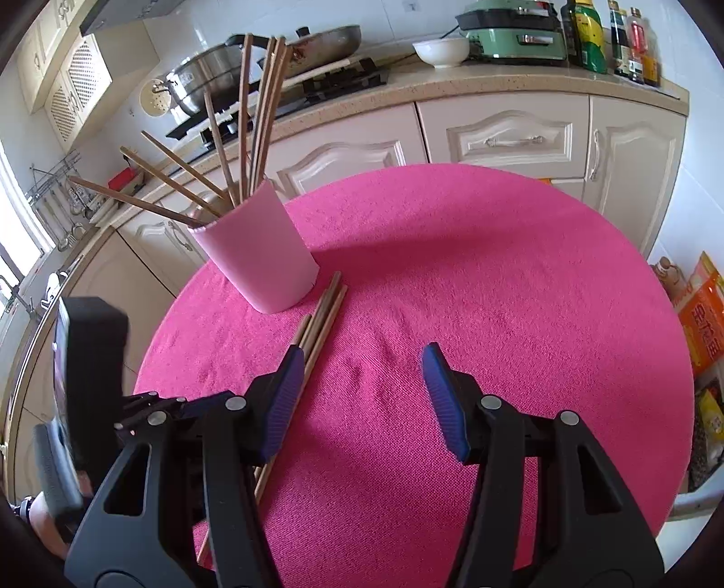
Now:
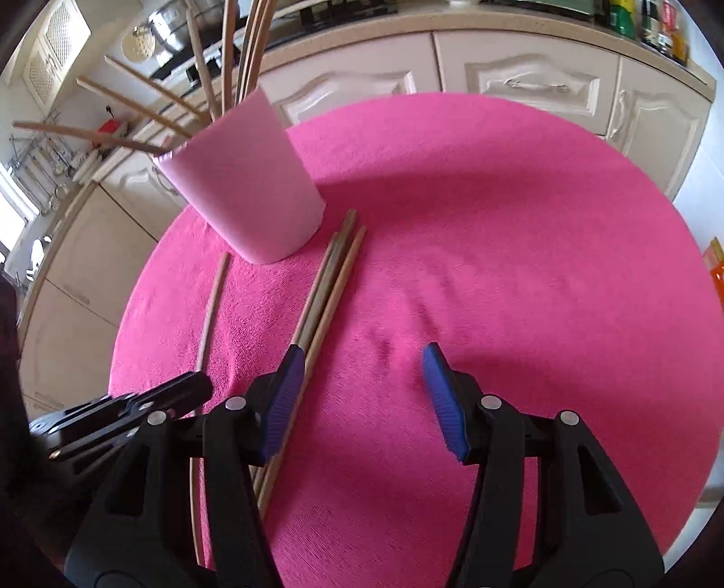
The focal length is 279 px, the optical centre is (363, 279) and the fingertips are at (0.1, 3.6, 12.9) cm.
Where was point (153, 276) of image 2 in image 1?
[176, 319]
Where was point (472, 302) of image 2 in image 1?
[421, 338]
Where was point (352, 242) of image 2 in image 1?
[337, 296]
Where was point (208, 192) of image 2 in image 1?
[228, 256]
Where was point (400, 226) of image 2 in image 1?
[375, 282]
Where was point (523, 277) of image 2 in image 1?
[470, 317]
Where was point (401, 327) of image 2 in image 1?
[369, 357]
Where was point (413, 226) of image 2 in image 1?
[386, 282]
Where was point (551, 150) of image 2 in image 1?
[508, 209]
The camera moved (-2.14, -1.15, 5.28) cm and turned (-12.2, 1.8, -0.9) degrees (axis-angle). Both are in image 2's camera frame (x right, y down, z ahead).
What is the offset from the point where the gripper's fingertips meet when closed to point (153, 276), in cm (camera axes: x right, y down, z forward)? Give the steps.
Match in image 1: (176, 319)
Lens distortion: too large to triangulate
Estimated depth ≈ 23.7 cm
Right of the camera ≈ -22.6 cm
Down from the camera ≈ -0.3 cm
From the fingertips = (right, down, depth) - fingertips = (-22.6, -0.3, 23.7) - (0.1, 3.6, 12.9) = (-22.7, -3.9, 10.8) cm
If I closed now, would that point be between the fingertips? no
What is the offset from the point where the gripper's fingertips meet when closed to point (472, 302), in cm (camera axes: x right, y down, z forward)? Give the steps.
Match in image 1: (421, 338)
Lens distortion: small
Without the rotation = (421, 338) rotated by (12.2, -1.8, 0.9) degrees = (410, 278)
Disparity in x = 410 - 472 = -62 px
Pixels from centre = 410 - 363 = 47 px
Depth = (focal length · move right - pixels from centre · move ahead) / disparity = (279 · (-2.14) - 47 · 5.28) / (-62) = (-597.06 - 248.16) / (-62) = -845.22 / (-62) = 13.6 cm
Right of the camera ≈ 5.6 cm
Down from the camera ≈ 1.2 cm
From the fingertips = (right, down, depth) - fingertips = (5.6, 1.2, 13.6) - (0.1, 3.6, 12.9) = (5.5, -2.4, 0.7) cm
If I closed now, would that point be between the fingertips? no
